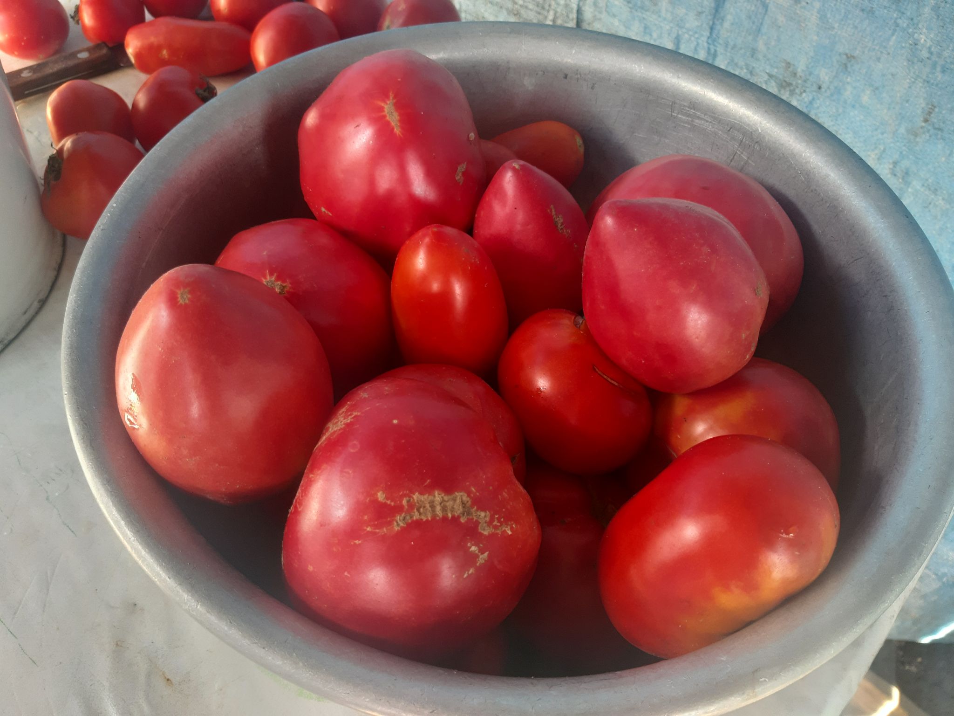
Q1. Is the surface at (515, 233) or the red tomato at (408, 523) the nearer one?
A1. It looks like the red tomato at (408, 523) is nearer.

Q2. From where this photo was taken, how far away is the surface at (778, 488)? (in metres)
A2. I'd say 0.36 metres.

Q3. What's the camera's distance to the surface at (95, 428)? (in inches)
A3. Close to 15 inches.

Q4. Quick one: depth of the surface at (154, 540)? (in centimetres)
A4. It's about 36 centimetres away.

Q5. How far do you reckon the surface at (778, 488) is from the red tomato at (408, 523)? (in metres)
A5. Somewhere around 0.13 metres.

